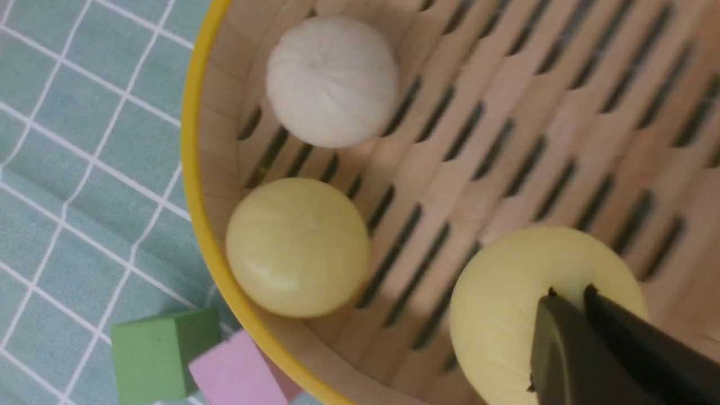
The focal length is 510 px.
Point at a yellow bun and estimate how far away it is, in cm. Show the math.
Position in the image: (296, 241)
Edge pixels: (226, 248), (369, 248)
Size in pixels = 369 - 226 = 143 px
Physical size ≈ 5.2 cm
Distance = focal length × physical size / size in pixels = 510 × 5.2 / 143 = 18.5 cm
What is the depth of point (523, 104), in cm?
20.9
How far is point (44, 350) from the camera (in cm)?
27.5
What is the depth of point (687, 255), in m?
0.19
